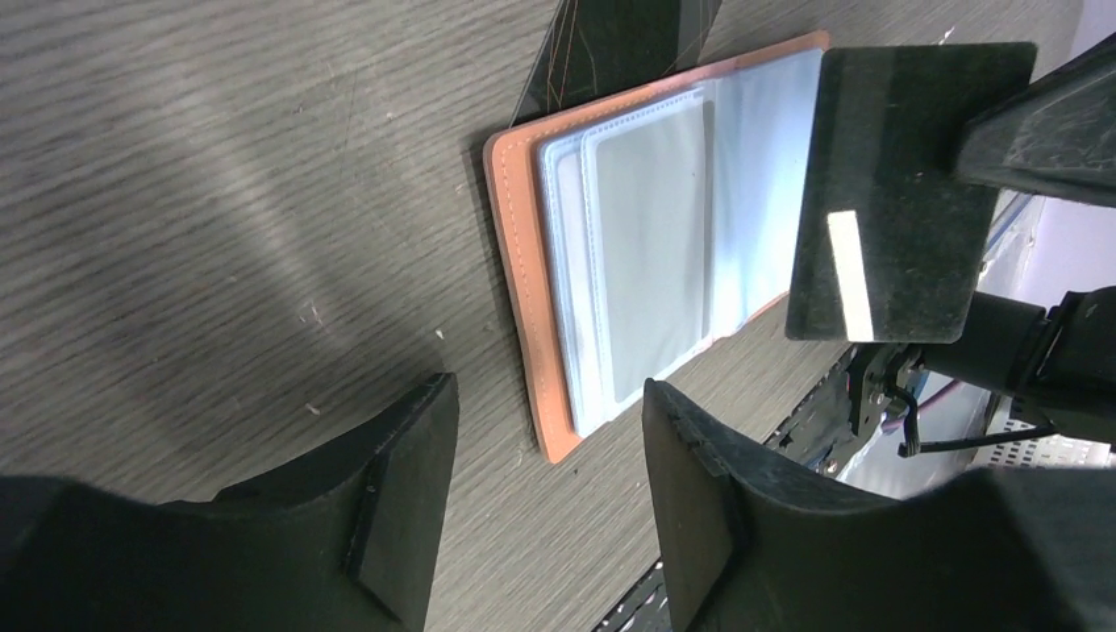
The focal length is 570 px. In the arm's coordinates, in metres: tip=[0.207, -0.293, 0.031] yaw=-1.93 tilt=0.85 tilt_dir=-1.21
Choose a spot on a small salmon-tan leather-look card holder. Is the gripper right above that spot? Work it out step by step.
Small salmon-tan leather-look card holder: at (645, 183)
Where the gripper would land: (502, 363)
Offset right in the image ≈ 0.045 m
Offset up in the image ≈ 0.048 m
Image right, in the arm's axes = (cos(yaw), sin(yaw)) = (cos(-1.93), sin(-1.93)) = (-0.352, -0.936)
Image up, in the arm's axes = (-sin(yaw), cos(yaw)) = (0.936, -0.352)
Move = offset right × image right + offset up × image up = 0.045 × (-0.352, -0.936) + 0.048 × (0.936, -0.352) = (0.029, -0.059) m
Goal = tip + move = (0.207, -0.293) + (0.029, -0.059) = (0.236, -0.352) m
Length of the move = √(0.029² + (-0.059)²) = 0.066 m
Lined up (within 0.02 m)? 0.066 ≥ 0.02, so no
